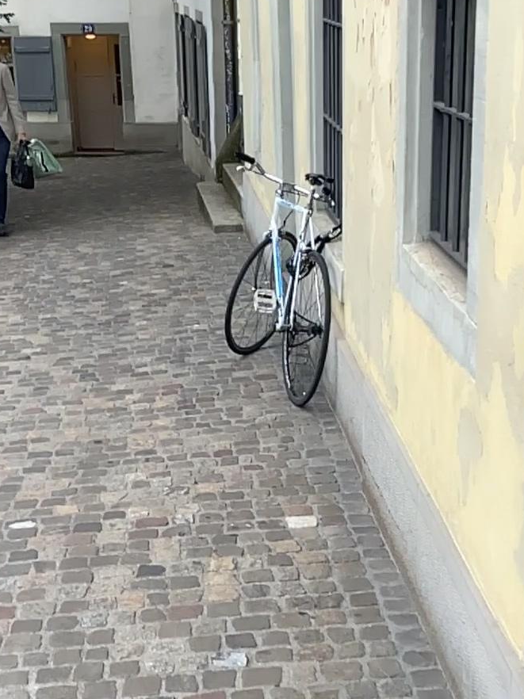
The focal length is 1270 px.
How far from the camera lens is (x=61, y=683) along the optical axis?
3148mm

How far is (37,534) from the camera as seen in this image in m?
4.13

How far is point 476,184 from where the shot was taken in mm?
2706

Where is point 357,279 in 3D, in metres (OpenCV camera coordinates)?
(0.33, -0.24, 4.37)

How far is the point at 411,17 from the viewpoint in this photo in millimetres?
3440

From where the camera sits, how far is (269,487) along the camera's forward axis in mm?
4451

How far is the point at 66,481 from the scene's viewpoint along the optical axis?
15.1ft

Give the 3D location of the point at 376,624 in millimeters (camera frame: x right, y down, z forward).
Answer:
(310, 746, 3400)

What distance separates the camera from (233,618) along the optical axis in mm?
3457

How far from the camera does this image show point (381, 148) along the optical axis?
156 inches

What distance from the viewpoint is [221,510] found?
4248mm
